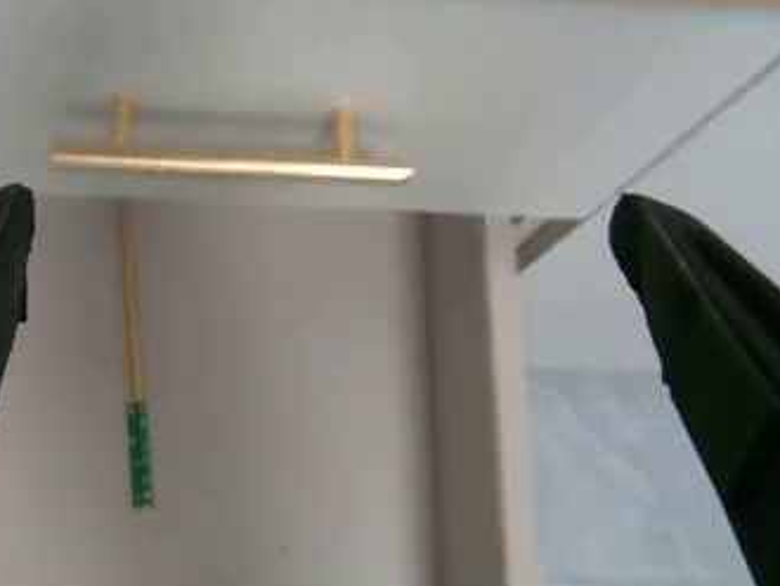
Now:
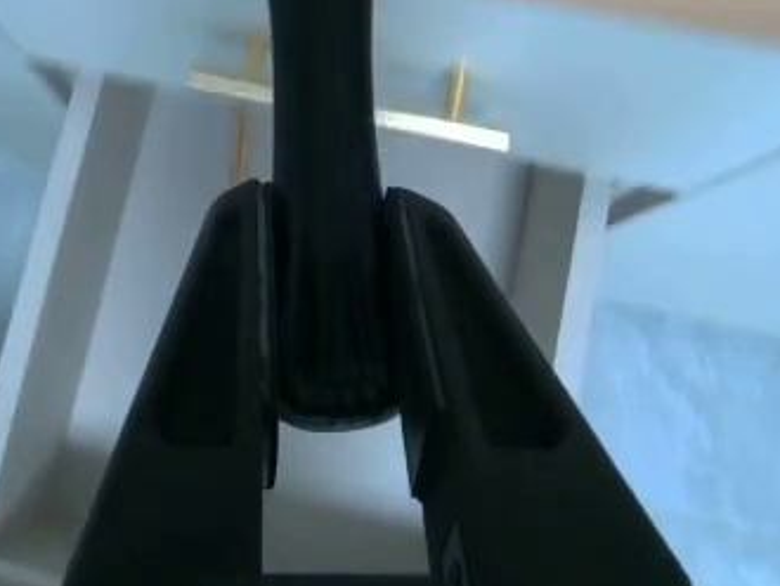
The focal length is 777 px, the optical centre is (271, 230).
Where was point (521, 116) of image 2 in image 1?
[418, 149]
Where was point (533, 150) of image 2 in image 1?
[431, 195]
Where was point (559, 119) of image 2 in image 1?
[452, 150]
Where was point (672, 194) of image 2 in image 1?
[575, 222]
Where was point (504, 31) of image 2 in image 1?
[382, 44]
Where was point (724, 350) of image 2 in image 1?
[647, 398]
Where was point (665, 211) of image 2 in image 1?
[570, 244]
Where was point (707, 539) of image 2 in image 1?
out of view
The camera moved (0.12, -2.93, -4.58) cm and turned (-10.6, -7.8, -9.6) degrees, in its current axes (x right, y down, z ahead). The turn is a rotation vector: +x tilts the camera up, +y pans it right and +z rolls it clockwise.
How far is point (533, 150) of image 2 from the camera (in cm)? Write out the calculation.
Match in image 1: (431, 195)
Lens distortion: small
Corrected for the turn = (431, 195) rotated by (10.6, 7.8, 9.6) degrees = (567, 83)
Parallax in y = 83 − 150 = -67 px
Pixels from centre = 83 − 230 = -147 px
Depth = (focal length × move down − pixels from centre × move ahead) ÷ parallax = (777 × (-2.93) − (-147) × (-4.58)) ÷ (-67) = (-2276.61 − 673.26) ÷ (-67) = -2949.87 ÷ (-67) = 44.0 cm
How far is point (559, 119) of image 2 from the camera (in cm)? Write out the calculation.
Match in image 1: (452, 150)
Lens distortion: small
Corrected for the turn = (452, 150) rotated by (10.6, 7.8, 9.6) degrees = (601, 37)
Parallax in y = 37 − 119 = -82 px
Pixels from centre = 37 − 230 = -193 px
Depth = (focal length × move down − pixels from centre × move ahead) ÷ parallax = (777 × (-2.93) − (-193) × (-4.58)) ÷ (-82) = (-2276.61 − 883.94) ÷ (-82) = -3160.55 ÷ (-82) = 38.5 cm
